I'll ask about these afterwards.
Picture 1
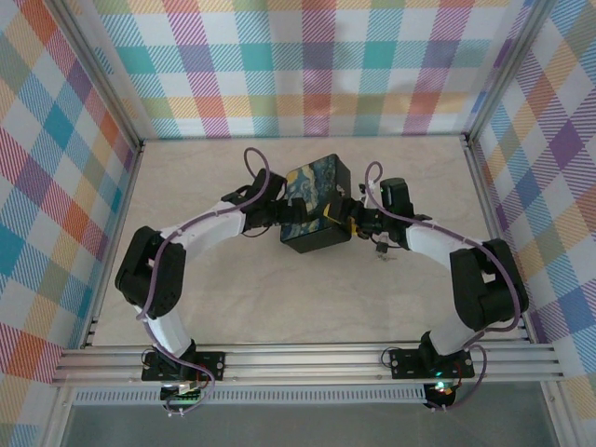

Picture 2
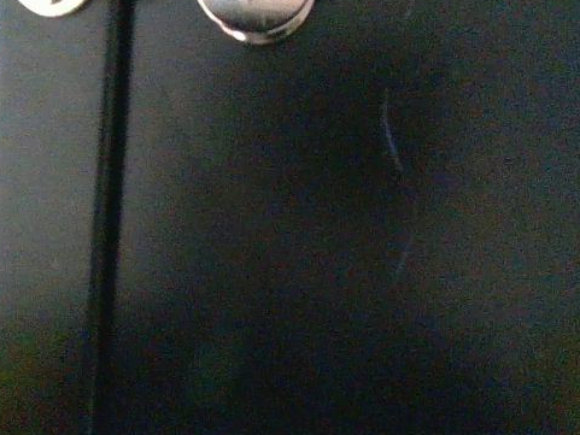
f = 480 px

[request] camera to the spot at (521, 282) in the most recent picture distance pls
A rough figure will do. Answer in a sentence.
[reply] Looking through the camera, the spot at (521, 282) in the most recent picture is about 0.06 meters away.
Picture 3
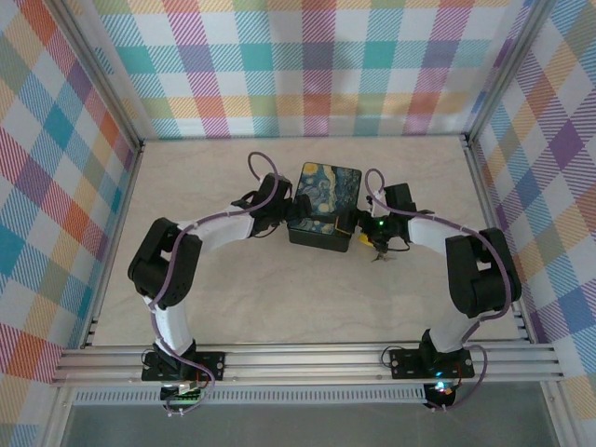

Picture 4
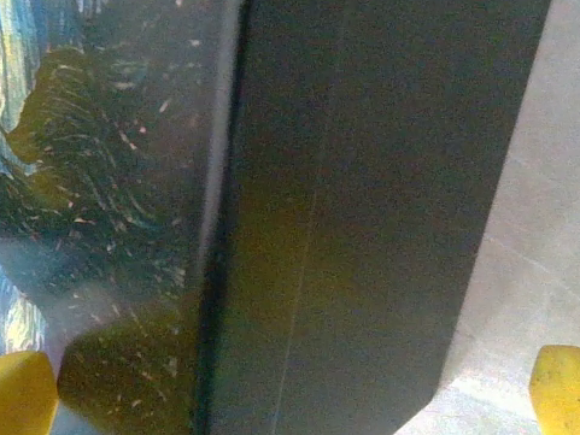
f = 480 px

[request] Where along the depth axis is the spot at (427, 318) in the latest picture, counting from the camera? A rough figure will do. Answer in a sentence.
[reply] The estimated depth of the spot at (427, 318) in the latest picture from the camera is 0.11 meters.
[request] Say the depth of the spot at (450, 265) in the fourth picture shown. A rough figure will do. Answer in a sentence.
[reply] Relative to the camera, the spot at (450, 265) in the fourth picture shown sits at a depth of 0.11 meters.
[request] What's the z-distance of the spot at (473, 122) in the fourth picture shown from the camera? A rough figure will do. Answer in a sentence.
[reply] The spot at (473, 122) in the fourth picture shown has a depth from the camera of 0.09 meters.
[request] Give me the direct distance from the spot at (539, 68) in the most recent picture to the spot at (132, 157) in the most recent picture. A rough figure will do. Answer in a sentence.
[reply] In the real scene, the spot at (539, 68) in the most recent picture and the spot at (132, 157) in the most recent picture are separated by 0.09 meters, point to point.
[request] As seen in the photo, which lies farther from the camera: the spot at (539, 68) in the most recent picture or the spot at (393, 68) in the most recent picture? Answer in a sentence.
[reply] Of the spot at (539, 68) in the most recent picture and the spot at (393, 68) in the most recent picture, the more remote from the camera is the spot at (539, 68) in the most recent picture.
